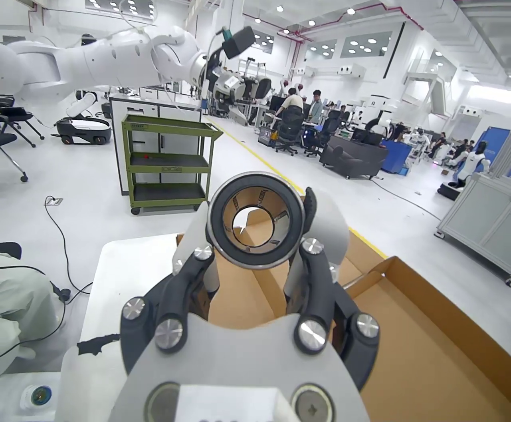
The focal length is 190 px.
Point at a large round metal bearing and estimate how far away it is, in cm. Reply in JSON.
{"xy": [265, 191], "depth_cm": 10.2}
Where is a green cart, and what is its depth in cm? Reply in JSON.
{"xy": [142, 194], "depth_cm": 161.8}
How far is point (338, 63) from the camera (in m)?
5.321
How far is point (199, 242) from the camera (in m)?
0.094
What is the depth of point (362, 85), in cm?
494.2
